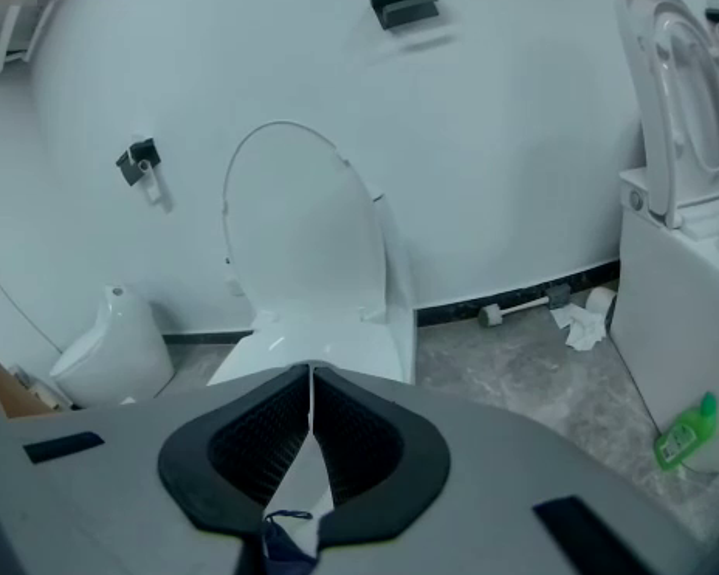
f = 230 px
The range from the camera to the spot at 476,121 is 0.547 m.
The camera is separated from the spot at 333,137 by 0.601 m.
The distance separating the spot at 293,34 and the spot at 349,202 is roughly 0.584 m.
